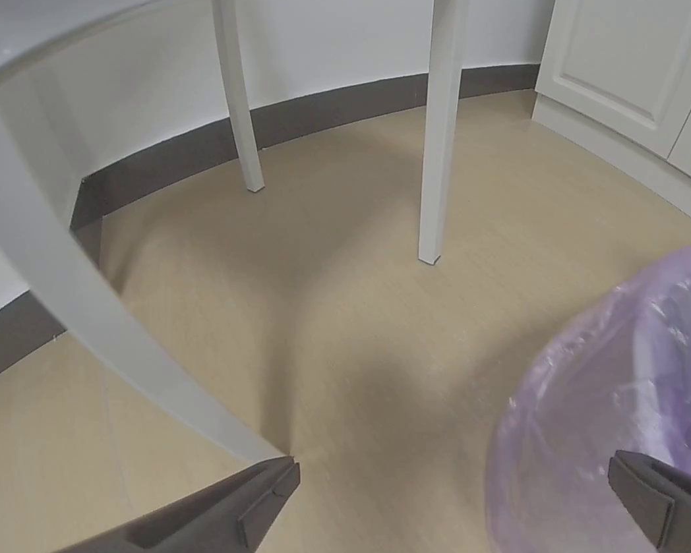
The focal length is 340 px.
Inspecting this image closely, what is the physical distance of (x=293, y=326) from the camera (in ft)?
1.423

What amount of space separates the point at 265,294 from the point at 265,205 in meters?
0.207

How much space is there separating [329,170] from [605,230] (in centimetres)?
53.8

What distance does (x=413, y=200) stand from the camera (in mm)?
586

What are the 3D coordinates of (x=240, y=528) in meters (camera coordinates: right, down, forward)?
(-0.029, 0.058, 0.071)

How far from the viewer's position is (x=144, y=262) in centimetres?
55.6

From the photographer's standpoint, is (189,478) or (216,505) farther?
(189,478)

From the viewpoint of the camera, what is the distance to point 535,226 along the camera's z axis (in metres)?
0.513

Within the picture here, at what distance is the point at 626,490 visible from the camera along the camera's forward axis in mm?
58

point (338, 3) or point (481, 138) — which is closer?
point (338, 3)

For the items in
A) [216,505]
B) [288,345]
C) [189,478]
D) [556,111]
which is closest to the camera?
[216,505]

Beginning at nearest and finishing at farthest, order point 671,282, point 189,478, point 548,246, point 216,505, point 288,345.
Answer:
point 216,505 → point 671,282 → point 189,478 → point 288,345 → point 548,246

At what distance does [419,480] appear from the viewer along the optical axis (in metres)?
0.290

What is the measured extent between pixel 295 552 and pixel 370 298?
0.301m

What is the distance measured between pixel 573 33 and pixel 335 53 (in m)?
0.550

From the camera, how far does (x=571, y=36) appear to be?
0.581 m

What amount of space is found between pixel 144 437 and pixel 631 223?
0.837 meters

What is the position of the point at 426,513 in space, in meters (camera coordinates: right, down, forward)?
(0.063, 0.219, 0.267)

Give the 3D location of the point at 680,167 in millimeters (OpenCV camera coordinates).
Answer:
(673, -249, 472)

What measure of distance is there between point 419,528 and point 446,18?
1.515ft

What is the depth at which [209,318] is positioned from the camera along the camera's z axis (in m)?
0.459

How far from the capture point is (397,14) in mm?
685

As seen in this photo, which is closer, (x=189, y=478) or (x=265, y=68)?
(x=189, y=478)
